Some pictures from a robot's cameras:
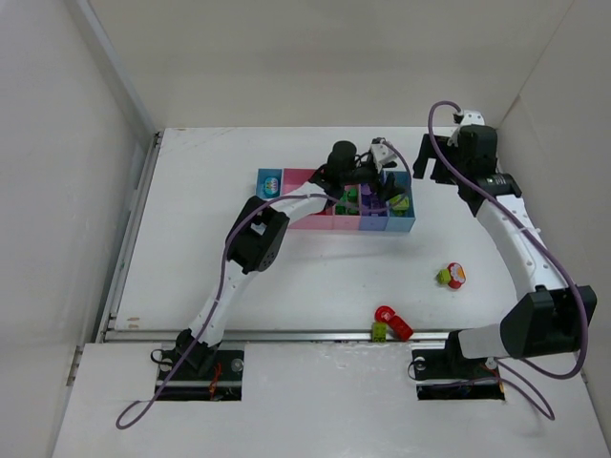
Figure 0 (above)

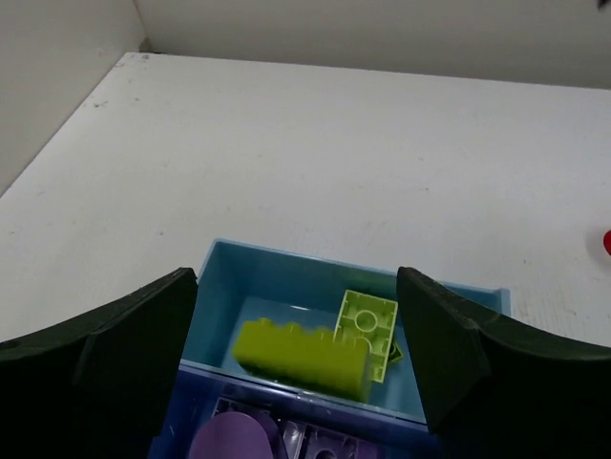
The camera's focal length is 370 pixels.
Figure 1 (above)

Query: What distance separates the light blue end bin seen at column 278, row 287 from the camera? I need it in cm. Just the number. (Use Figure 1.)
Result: 25.2
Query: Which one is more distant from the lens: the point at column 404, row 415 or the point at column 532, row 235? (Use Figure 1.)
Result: point at column 532, row 235
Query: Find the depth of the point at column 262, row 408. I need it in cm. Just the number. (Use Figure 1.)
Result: 20.1
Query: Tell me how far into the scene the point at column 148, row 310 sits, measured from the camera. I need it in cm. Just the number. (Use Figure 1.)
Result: 10.8
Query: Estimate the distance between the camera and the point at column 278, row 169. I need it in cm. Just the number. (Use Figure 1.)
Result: 35.5
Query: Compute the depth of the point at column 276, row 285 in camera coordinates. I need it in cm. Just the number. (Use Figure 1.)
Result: 25.0
